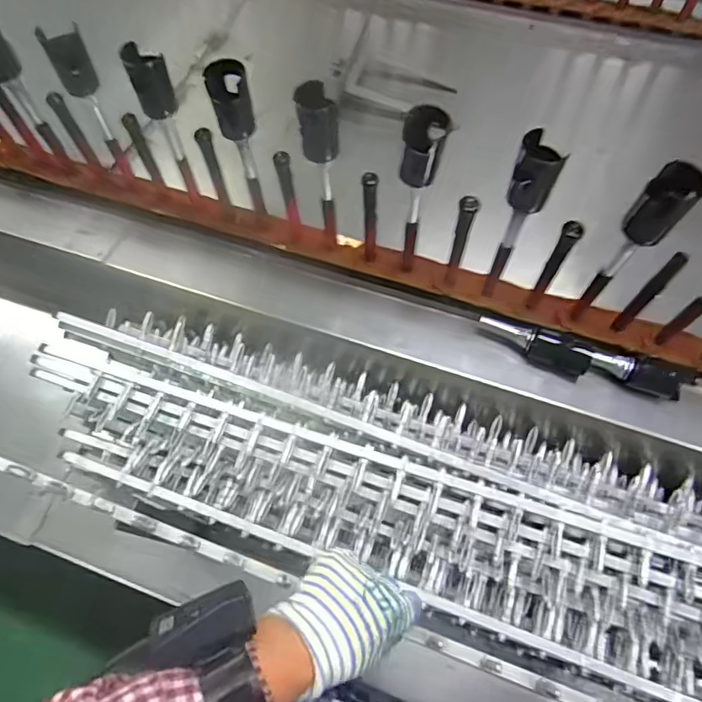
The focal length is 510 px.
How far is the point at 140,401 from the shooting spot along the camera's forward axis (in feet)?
2.174

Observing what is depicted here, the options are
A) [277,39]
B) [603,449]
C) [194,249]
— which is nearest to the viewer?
[603,449]

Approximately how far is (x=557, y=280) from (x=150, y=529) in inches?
38.26

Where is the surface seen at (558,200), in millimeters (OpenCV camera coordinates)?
(440, -319, 1074)

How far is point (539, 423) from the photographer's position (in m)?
0.673

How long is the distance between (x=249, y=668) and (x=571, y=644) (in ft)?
1.348

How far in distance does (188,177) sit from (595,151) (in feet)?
2.620

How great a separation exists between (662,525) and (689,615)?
0.308 ft

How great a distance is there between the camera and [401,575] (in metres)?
0.603

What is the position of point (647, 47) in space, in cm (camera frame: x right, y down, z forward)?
(51.6, -52.8, 88.1)

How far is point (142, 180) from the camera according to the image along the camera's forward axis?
68.3 centimetres

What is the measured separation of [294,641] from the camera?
38.3cm

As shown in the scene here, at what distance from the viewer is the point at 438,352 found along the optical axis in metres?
0.720

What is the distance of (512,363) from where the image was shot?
2.109 ft

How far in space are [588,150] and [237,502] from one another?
929 mm

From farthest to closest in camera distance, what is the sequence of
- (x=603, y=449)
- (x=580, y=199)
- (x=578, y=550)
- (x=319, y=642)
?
(x=580, y=199), (x=603, y=449), (x=578, y=550), (x=319, y=642)

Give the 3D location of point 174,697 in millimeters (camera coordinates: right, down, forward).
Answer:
(-113, 222, 325)

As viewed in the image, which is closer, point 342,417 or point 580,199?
point 342,417

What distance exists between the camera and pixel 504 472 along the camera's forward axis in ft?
1.972

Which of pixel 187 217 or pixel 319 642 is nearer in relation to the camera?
pixel 319 642

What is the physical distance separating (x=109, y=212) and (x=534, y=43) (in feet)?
2.627

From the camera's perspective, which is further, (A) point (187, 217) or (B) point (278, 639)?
(A) point (187, 217)

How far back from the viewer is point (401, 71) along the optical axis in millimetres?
1068
